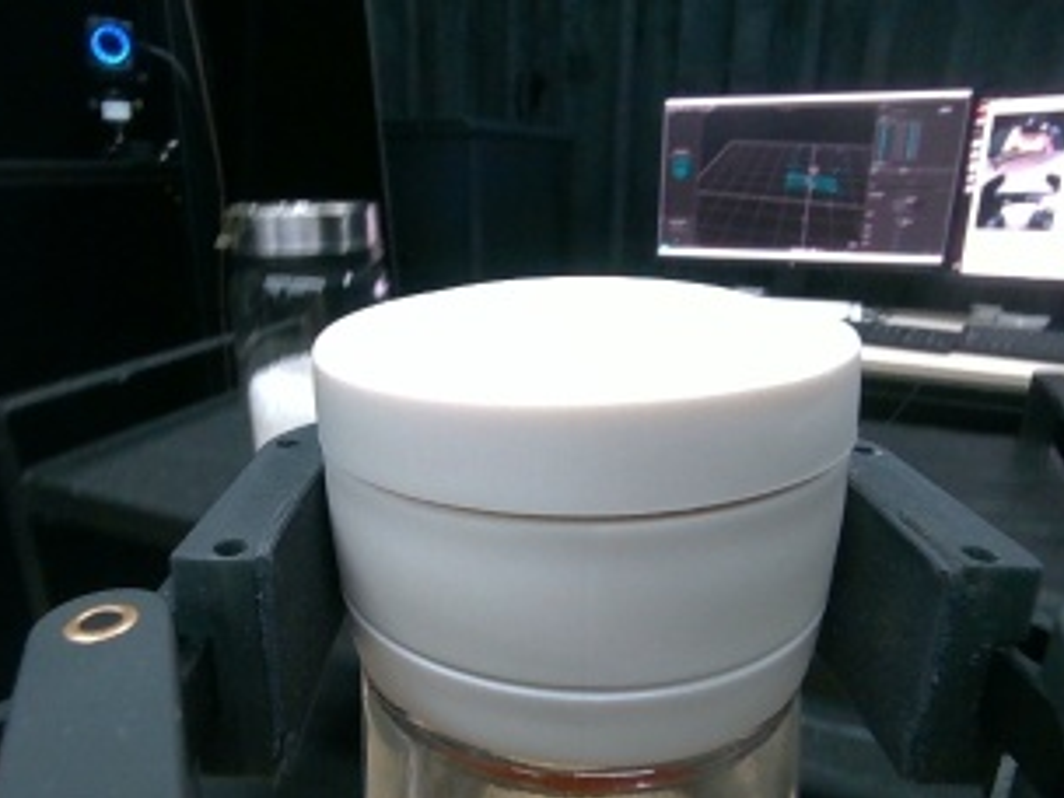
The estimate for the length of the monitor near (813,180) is 0.67 m.
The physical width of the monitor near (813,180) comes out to 0.38 m.
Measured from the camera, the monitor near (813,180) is 1.81 m away.
